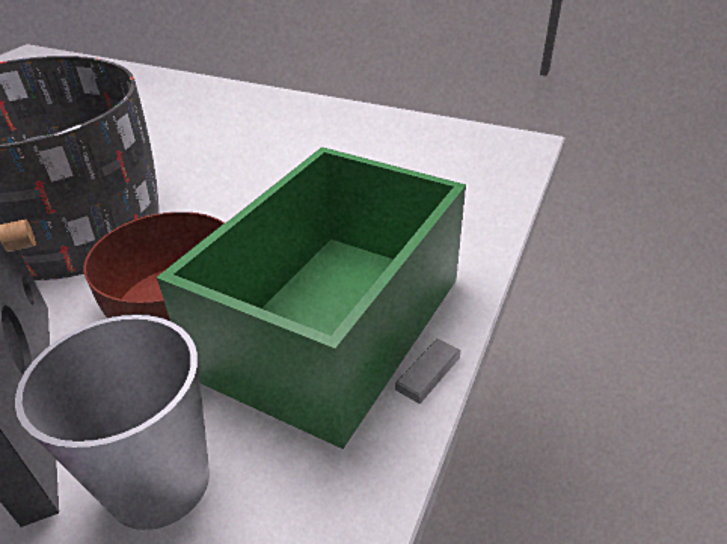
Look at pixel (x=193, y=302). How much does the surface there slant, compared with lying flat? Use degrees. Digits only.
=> 89
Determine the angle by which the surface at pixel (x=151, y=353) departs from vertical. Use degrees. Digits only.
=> 7
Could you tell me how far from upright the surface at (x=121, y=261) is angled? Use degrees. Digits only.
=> 6
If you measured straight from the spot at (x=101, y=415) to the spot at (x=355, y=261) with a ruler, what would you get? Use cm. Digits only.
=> 23.6
